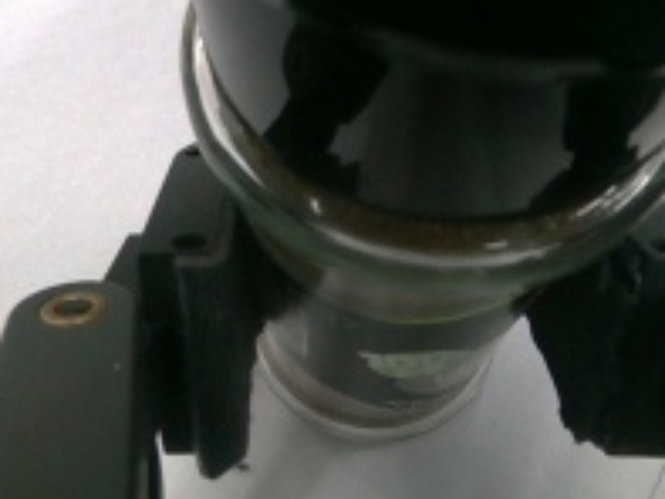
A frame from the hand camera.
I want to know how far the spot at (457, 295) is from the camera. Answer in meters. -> ~0.056 m.
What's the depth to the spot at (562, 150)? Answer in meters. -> ~0.042 m.
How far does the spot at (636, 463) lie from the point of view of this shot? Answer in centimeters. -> ~12.2 cm.
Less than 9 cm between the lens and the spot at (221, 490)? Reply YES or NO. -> NO.
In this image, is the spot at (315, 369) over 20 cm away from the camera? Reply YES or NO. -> NO.
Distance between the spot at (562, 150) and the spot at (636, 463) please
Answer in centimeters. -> ~9.8 cm.
